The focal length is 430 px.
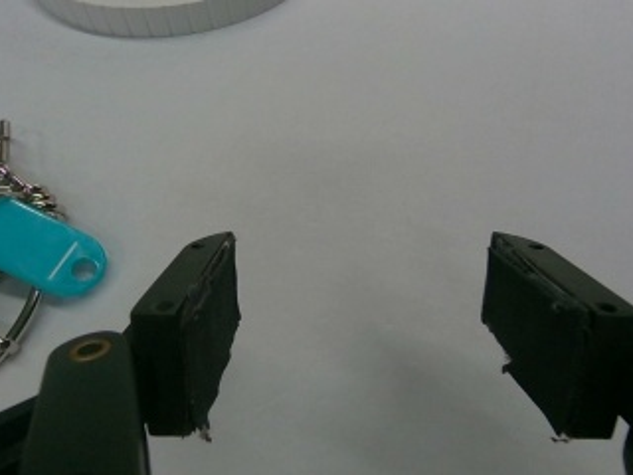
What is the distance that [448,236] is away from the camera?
155 millimetres

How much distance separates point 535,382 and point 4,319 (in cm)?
15.4

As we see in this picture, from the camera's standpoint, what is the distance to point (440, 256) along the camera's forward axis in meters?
0.151

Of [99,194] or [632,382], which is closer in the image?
[632,382]

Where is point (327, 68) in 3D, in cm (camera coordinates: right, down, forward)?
(0.5, -8.0, 20.2)

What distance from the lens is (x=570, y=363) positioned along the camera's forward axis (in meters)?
0.068

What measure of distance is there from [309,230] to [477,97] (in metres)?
0.102

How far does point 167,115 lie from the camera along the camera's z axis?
0.187 m

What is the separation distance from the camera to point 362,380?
130 mm

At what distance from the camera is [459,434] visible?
0.400ft

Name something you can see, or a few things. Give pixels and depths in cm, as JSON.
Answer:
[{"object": "teal tag", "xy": [26, 246], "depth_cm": 13.8}]

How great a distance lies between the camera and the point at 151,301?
71mm

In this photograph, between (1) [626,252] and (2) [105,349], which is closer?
(2) [105,349]

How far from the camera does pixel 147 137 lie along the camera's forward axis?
0.181 m

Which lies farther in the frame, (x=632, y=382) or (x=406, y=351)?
(x=406, y=351)

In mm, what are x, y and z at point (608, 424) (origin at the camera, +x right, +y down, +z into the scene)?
(47, 30, 68)

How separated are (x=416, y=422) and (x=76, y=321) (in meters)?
0.111

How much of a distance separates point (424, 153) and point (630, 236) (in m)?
0.081
